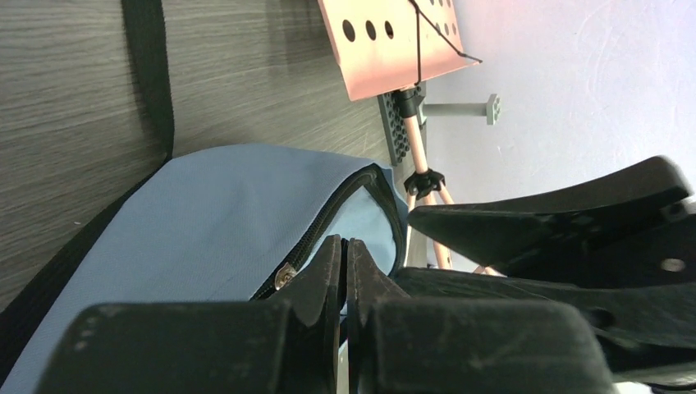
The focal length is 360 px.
Give the depth of the surface at (x=43, y=158) relative to the camera. 18.7 cm
In the actual world, the surface at (x=123, y=145) is how far from the surface at (x=247, y=181)? 8.3 cm
Check whether the distance from the camera to the surface at (x=346, y=60) exceeds 60 cm. Return a boolean. false
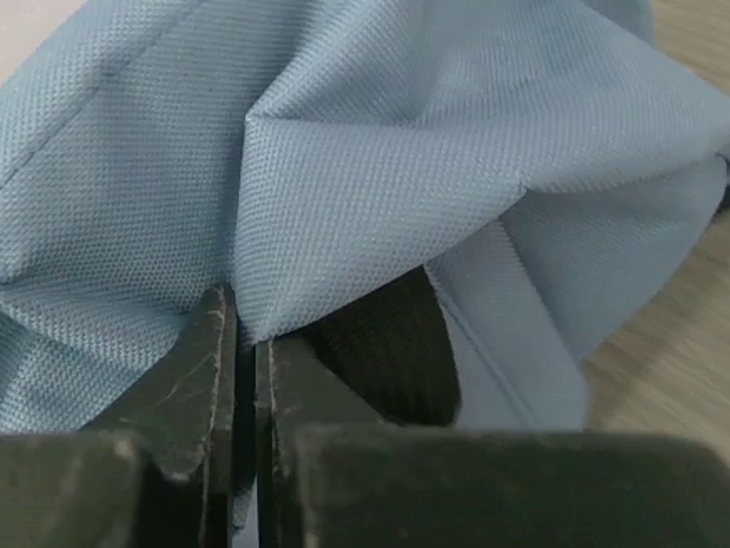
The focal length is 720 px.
Give the depth of the surface at (x=12, y=19) relative to the camera. 65.4 cm
In the actual world, the surface at (x=157, y=47) is how far from the surface at (x=12, y=19)? 65.5 cm
Check whether the distance from the camera to the surface at (x=228, y=124) exceeds 8.5 cm. Return a boolean. true
